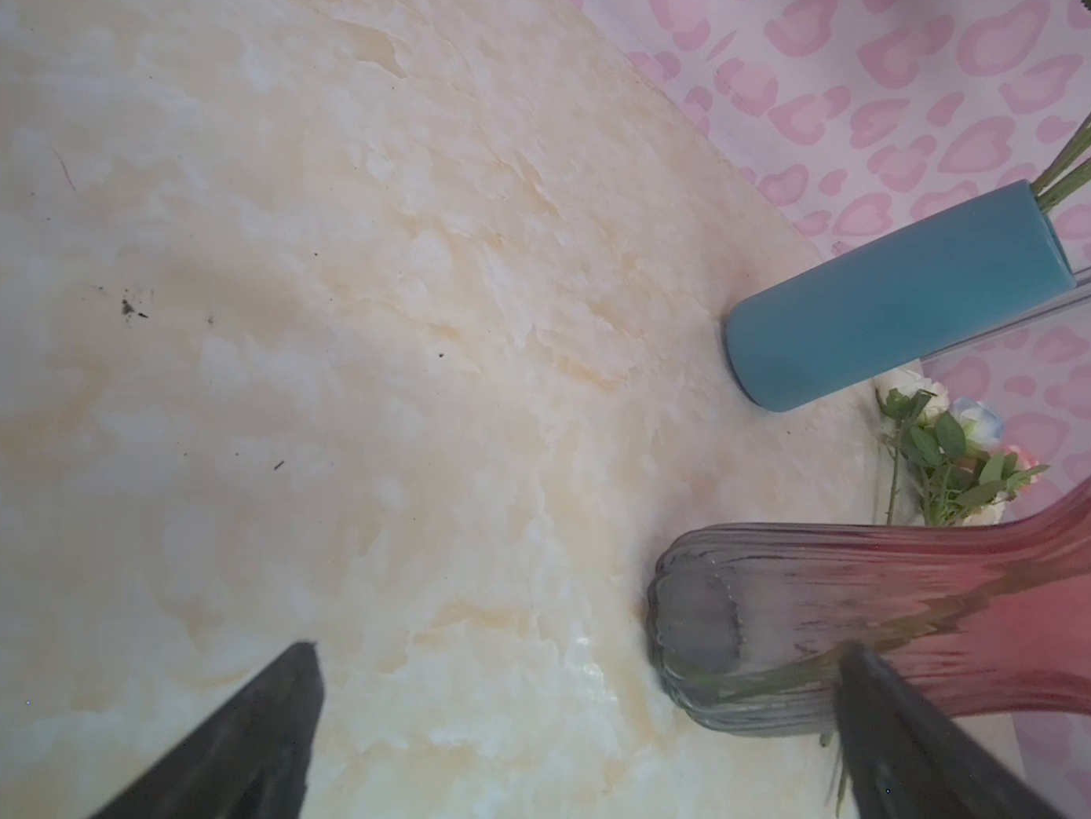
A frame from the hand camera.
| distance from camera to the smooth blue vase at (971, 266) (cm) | 33.1 |
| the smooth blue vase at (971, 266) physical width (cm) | 8.3 |
